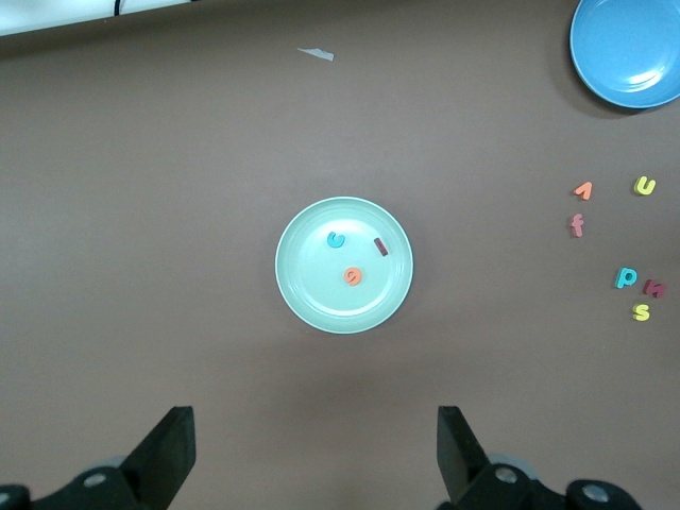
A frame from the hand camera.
What's the approach-axis offset to the green plate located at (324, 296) from the fingertips, in cm? Reply in plain English. Answer: About 44.5 cm along the axis.
Sighting down the gripper, is the green plate within 2 cm of that line? Answer: Nope.
